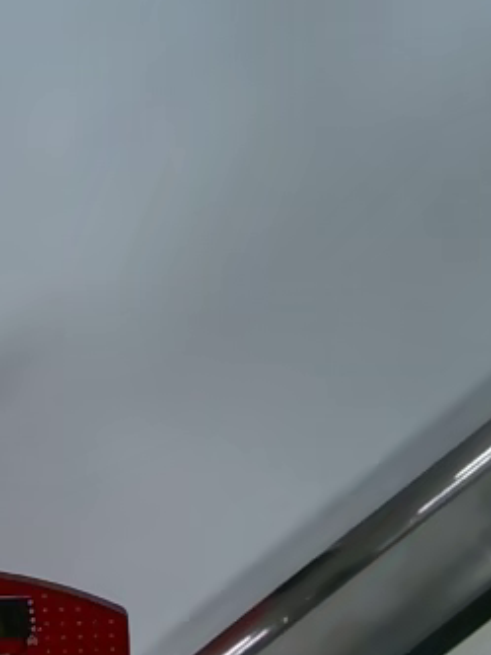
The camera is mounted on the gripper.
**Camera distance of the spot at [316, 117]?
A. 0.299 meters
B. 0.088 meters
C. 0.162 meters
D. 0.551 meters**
C

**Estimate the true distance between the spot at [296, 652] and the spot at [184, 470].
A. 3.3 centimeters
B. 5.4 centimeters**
B

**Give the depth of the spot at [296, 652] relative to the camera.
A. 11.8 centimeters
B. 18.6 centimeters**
B

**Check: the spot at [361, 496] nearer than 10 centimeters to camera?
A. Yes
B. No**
B

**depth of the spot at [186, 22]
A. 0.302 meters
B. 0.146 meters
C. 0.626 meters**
B

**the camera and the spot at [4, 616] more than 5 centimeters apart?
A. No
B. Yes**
B

